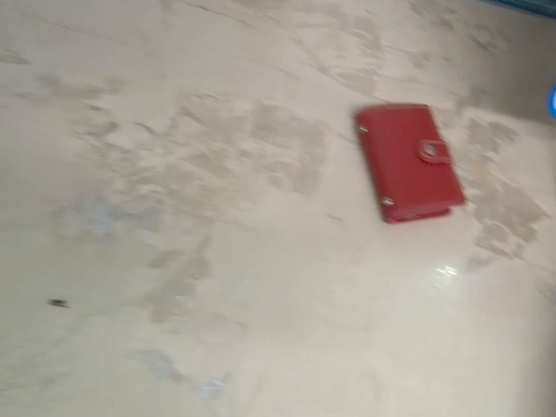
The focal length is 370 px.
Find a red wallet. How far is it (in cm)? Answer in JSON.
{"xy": [409, 160], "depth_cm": 33.8}
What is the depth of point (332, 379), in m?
0.279
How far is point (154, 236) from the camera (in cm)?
29.0
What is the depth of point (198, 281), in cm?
28.4
